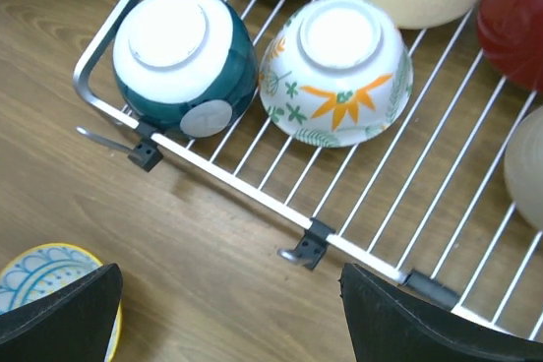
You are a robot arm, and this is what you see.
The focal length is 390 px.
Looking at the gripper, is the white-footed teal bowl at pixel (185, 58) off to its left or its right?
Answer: Left.
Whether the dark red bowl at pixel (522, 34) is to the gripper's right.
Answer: Yes.
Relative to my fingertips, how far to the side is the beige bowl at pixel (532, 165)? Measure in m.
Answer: 0.194 meters to the right.
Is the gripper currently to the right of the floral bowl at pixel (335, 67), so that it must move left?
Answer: No.
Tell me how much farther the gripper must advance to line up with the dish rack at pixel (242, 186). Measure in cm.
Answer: 11.9 centimeters.
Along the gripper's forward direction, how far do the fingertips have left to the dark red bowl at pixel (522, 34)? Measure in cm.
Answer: 19.0 centimeters.
